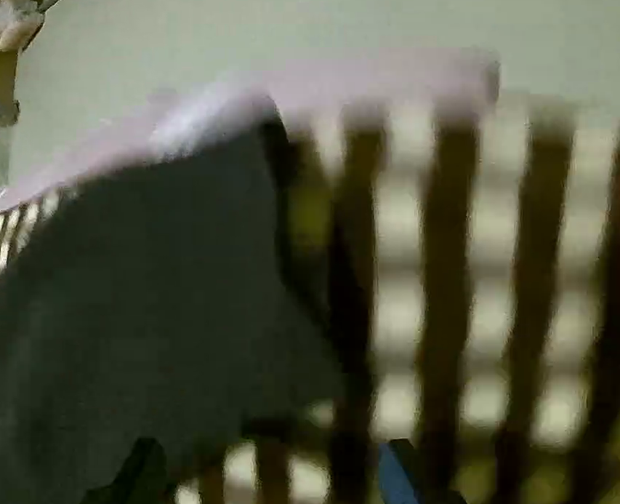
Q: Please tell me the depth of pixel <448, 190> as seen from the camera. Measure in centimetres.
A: 13.9
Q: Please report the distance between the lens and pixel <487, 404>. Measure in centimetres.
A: 13.1
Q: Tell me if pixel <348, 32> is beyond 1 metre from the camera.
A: No.
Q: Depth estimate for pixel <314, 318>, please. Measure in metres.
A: 0.156
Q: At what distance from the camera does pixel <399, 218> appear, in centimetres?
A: 14.7
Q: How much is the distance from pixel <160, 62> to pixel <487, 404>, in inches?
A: 29.2
